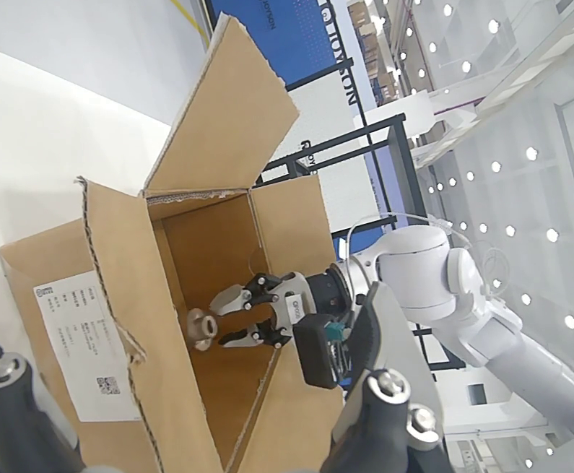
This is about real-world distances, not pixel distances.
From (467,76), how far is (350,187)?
358.6cm

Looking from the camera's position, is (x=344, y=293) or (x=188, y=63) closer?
(x=344, y=293)

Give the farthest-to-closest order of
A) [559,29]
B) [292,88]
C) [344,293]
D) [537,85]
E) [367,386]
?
1. [537,85]
2. [559,29]
3. [292,88]
4. [344,293]
5. [367,386]

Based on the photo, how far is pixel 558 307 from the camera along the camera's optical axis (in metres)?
5.27

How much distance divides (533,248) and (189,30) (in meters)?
5.28

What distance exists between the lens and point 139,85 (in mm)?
1902

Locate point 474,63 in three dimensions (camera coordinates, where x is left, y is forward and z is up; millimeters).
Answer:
(-2543, 5523, 2359)

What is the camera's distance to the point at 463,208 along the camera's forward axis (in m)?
6.60

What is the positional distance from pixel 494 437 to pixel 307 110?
529.1 centimetres

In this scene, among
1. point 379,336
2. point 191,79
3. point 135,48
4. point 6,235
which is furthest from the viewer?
point 191,79

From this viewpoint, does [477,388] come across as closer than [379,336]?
No

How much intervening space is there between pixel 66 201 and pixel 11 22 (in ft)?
4.20

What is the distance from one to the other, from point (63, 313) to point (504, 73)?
597.4cm

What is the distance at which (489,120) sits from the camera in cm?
576.5

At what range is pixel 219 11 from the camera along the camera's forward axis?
11.077 ft

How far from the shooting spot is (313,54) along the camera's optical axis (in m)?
3.22

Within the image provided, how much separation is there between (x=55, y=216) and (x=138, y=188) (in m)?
0.18

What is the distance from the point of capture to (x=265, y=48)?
3305 millimetres

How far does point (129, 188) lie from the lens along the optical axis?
0.48 m

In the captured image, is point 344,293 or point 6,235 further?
point 344,293

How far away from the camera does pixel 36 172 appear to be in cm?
32.0

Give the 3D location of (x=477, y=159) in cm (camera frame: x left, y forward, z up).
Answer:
(-289.5, 616.6, 117.3)

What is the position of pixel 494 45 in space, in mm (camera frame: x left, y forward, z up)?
(-2592, 5107, 2402)
